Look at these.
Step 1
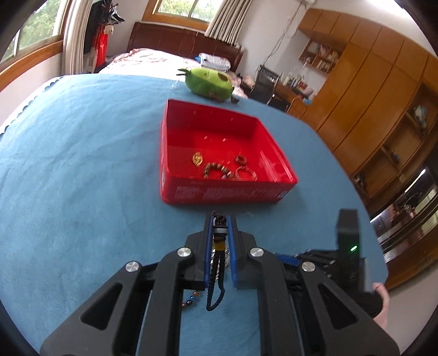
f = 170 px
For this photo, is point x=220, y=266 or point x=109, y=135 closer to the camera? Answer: point x=220, y=266
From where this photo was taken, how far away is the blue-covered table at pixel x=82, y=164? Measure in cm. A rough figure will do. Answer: 22
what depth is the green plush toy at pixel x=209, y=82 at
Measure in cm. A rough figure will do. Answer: 49
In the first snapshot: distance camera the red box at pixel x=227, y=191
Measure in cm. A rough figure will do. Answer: 25
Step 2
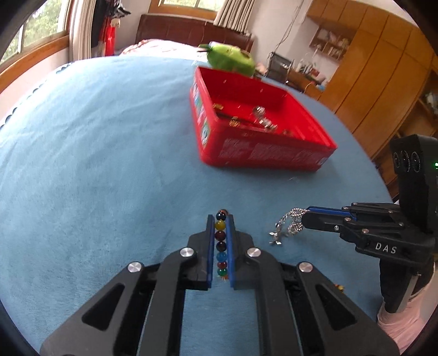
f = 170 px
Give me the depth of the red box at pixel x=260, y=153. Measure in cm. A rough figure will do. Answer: 22
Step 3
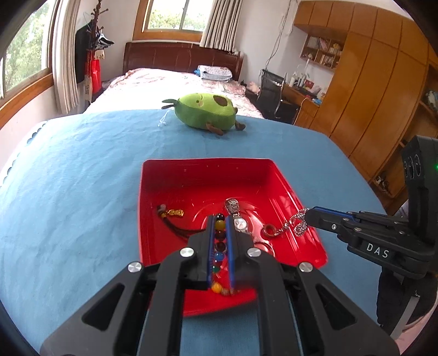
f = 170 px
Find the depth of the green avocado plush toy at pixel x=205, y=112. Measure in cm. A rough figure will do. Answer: 42
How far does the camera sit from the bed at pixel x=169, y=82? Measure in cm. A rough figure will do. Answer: 168
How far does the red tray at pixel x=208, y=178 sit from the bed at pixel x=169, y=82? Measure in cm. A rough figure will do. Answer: 188
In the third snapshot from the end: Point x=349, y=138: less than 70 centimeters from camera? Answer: no
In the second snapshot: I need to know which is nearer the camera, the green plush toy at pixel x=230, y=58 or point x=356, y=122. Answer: green plush toy at pixel x=230, y=58
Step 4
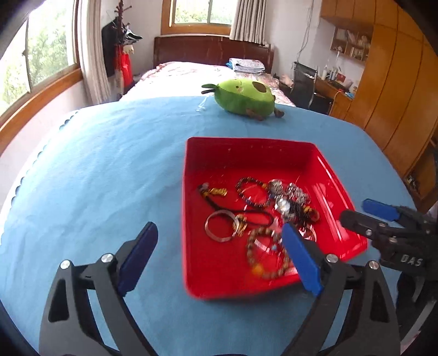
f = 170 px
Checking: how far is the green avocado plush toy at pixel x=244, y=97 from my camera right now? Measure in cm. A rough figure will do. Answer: 40
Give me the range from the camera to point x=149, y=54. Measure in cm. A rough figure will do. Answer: 178
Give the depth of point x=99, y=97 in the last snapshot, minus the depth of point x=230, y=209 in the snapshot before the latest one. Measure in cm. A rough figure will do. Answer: 97
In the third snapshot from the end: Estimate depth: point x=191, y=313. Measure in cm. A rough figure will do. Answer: 11
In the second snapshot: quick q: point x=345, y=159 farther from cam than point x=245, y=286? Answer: yes
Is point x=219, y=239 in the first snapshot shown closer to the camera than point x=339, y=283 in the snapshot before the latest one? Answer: yes
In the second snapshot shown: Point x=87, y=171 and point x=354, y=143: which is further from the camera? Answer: point x=354, y=143
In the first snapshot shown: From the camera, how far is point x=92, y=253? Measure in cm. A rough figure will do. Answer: 15
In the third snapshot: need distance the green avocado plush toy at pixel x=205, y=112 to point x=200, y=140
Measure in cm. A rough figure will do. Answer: 8
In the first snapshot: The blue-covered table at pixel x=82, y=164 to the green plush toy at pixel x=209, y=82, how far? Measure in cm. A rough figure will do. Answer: 45
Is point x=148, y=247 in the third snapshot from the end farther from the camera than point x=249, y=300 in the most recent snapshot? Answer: no
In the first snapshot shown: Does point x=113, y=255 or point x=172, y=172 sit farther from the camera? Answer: point x=172, y=172
